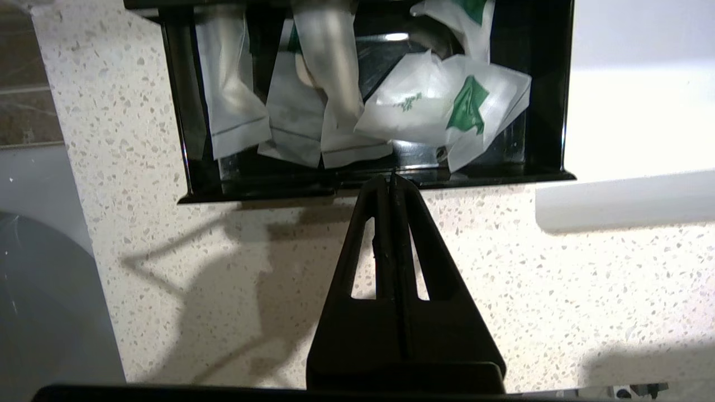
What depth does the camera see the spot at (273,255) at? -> Maybe 0.262 meters.
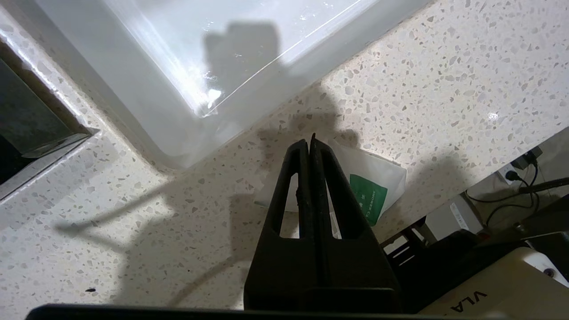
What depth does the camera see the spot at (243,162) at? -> Maybe 0.187 meters.
